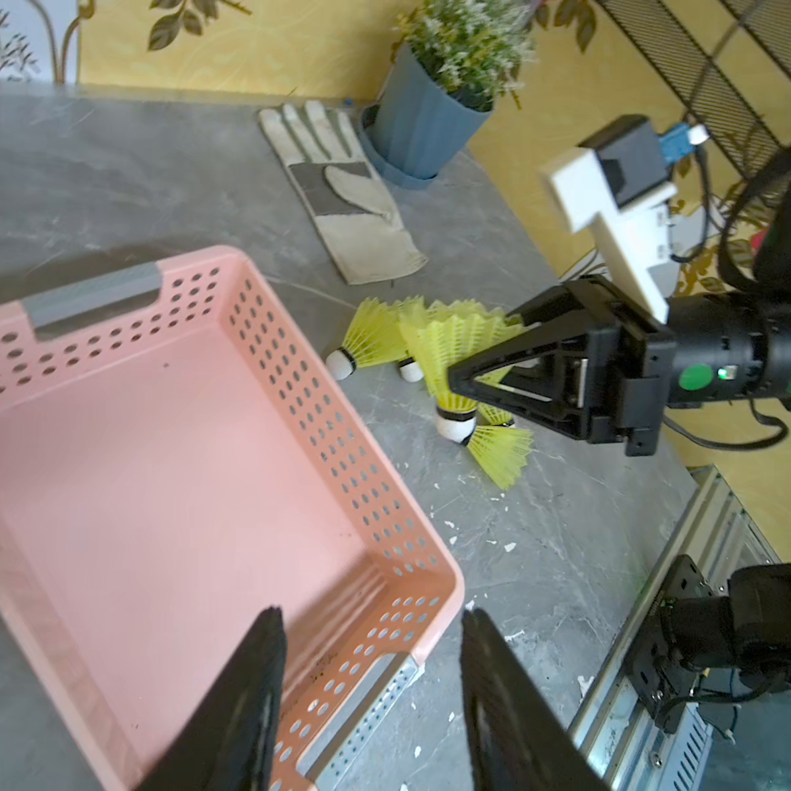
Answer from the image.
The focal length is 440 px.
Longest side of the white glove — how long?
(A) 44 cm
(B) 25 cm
(B) 25 cm
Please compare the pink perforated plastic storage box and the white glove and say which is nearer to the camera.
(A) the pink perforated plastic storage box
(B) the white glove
(A) the pink perforated plastic storage box
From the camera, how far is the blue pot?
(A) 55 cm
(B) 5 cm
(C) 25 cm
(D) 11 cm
(A) 55 cm
